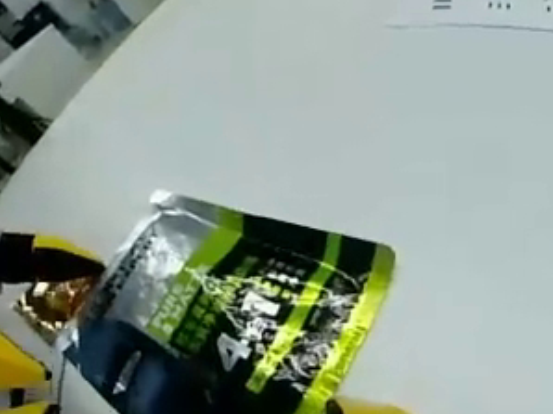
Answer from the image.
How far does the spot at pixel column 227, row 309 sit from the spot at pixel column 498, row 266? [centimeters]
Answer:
approx 11.5 cm
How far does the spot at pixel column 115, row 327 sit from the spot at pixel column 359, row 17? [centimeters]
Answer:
approx 26.7 cm
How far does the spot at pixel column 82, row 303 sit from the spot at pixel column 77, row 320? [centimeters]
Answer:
approx 1.2 cm
